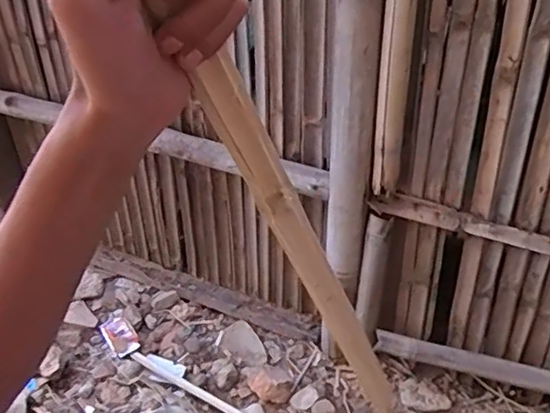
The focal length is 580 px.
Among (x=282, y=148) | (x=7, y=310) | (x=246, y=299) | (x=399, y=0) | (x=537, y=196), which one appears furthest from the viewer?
(x=246, y=299)

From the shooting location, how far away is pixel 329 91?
1102mm

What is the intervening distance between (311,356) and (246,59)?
2.323 feet

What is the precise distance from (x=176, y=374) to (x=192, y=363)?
0.159 feet

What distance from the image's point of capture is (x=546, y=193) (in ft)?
3.356

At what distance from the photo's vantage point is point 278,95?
115.5 cm

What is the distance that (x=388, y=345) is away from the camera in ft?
4.153

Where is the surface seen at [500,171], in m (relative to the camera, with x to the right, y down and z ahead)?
(0.408, -0.063, 1.036)

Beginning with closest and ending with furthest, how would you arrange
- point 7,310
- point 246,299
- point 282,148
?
1. point 7,310
2. point 282,148
3. point 246,299

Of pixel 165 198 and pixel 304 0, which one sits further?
pixel 165 198

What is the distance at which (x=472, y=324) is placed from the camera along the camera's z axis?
4.020ft

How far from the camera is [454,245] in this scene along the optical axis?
1145 millimetres

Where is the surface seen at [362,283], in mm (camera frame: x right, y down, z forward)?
(182, 159, 1201)

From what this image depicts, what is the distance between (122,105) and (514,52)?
2.650ft

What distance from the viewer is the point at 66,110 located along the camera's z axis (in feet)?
0.974

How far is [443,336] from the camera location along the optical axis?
1.254m

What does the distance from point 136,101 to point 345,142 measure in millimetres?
811

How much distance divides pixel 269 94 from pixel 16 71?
0.842 metres

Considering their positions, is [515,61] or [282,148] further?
[282,148]

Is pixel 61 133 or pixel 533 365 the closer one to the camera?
pixel 61 133

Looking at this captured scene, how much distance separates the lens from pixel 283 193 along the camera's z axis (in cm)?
39.8

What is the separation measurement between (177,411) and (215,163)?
54.6 centimetres

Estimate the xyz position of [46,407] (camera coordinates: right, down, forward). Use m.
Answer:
(-0.511, 0.450, 1.298)
